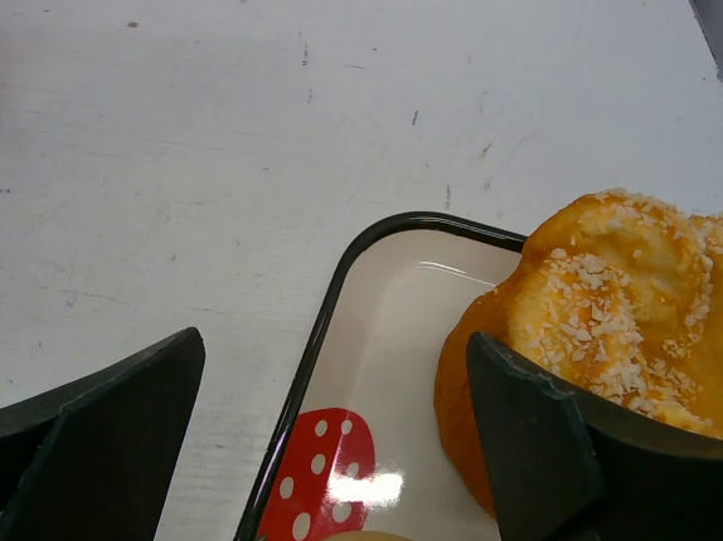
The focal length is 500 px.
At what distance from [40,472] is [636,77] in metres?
0.39

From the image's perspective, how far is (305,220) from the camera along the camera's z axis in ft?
0.82

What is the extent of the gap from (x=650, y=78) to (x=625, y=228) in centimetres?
25.4

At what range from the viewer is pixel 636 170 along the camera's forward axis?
0.956 feet

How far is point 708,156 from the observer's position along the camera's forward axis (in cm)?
30.4

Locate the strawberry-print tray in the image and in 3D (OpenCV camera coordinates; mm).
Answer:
(316, 359), at (-18, 36, 199)

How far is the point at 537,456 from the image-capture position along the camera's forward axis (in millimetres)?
94

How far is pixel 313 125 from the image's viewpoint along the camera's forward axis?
28.7 centimetres

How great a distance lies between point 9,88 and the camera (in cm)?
28.0

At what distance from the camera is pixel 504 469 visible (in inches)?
4.49

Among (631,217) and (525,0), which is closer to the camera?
(631,217)

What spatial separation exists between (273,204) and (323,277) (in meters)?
0.05

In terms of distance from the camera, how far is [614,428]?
0.08 m

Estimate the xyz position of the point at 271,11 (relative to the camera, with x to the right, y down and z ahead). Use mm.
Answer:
(-62, -177, 341)

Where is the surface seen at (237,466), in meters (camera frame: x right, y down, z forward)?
(-0.048, 0.075, 0.186)

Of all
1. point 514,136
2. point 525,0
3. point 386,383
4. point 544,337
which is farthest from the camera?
point 525,0

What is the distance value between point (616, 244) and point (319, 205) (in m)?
0.15

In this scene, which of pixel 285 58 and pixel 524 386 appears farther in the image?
pixel 285 58
